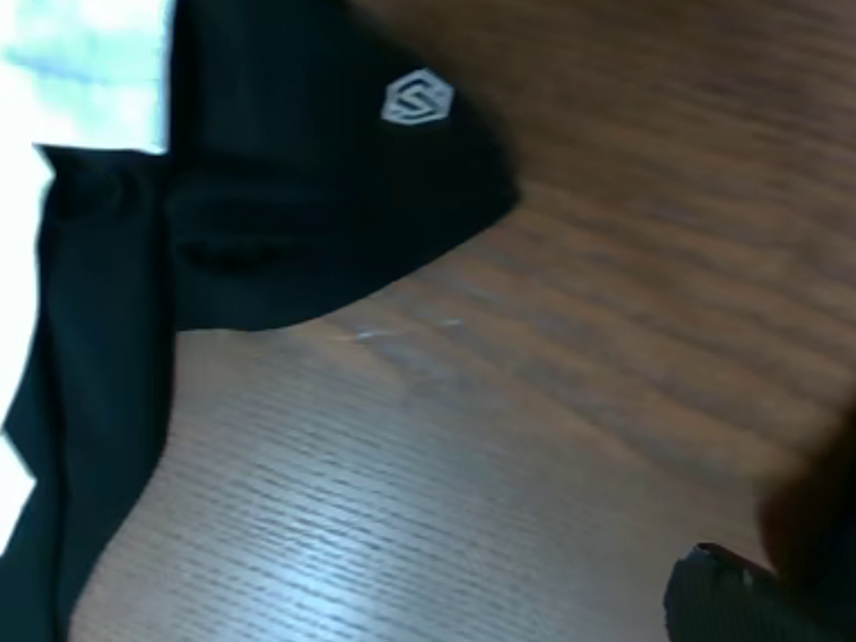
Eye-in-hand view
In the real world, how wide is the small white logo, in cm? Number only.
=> 1.8
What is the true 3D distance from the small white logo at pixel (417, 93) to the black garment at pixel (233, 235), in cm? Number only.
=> 6.7
